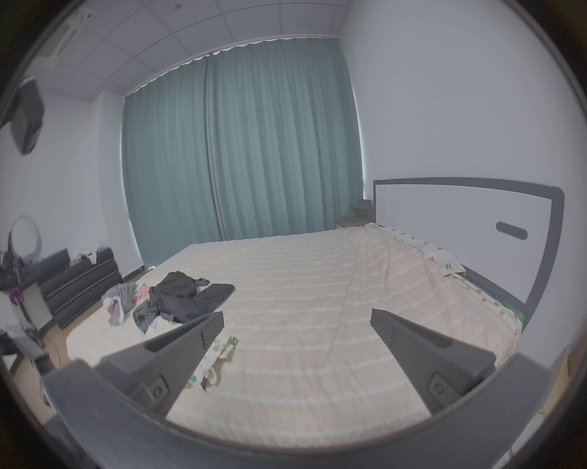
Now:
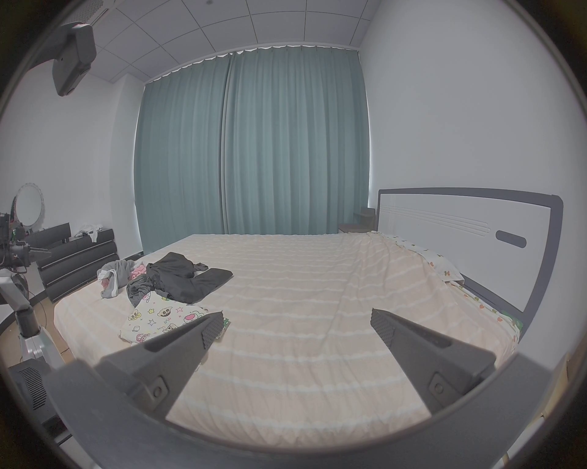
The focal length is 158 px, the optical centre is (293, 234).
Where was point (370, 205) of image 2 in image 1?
[365, 197]
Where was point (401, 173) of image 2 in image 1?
[395, 163]
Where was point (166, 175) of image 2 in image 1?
[157, 187]
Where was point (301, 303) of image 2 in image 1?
[305, 312]
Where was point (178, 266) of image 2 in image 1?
[180, 286]
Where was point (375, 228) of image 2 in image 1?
[373, 220]
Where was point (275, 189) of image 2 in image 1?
[269, 189]
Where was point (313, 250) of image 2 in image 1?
[313, 251]
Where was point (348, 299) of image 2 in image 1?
[350, 304]
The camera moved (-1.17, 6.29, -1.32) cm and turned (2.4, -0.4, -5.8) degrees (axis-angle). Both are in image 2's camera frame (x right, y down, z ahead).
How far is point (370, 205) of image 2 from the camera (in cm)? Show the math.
Match in image 1: (365, 197)
Lens distortion: too large to triangulate
Estimated depth ≈ 171.2 cm
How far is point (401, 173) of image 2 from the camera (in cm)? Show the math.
Match in image 1: (395, 163)
Lens distortion: too large to triangulate
Estimated depth ≈ 108.2 cm
